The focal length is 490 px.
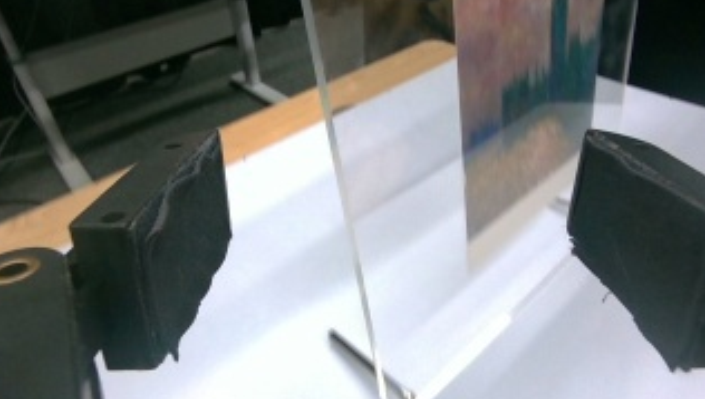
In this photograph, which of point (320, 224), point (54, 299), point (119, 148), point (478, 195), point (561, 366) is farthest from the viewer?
point (119, 148)

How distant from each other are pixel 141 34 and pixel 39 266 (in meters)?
1.869

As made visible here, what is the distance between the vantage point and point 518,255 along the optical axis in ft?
1.171

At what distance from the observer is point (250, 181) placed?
451mm

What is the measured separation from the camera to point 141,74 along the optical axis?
2152mm

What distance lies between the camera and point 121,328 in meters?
0.076

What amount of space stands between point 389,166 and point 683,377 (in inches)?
9.20

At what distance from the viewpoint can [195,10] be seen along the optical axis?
1.792 m

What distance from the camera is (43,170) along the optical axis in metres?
1.685

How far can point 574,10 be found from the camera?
23.8 centimetres

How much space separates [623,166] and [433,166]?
4.61 inches

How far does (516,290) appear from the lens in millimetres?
332

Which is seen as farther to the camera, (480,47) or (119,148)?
(119,148)

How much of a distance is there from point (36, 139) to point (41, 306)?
2.133 meters

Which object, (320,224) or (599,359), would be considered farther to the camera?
(320,224)

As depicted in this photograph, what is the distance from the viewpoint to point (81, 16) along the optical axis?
1667mm

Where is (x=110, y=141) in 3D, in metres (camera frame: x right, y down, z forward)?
(-0.901, -0.218, 1.822)

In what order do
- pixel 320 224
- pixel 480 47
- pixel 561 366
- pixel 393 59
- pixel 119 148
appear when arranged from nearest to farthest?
pixel 393 59 < pixel 480 47 < pixel 561 366 < pixel 320 224 < pixel 119 148

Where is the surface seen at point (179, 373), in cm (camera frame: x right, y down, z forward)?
(-10.5, 10.6, 30.2)

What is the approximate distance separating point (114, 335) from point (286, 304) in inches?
10.55

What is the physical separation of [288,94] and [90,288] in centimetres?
201.6

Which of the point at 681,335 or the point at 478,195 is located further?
the point at 478,195

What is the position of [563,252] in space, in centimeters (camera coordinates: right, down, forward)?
(15.8, 4.0, 35.8)
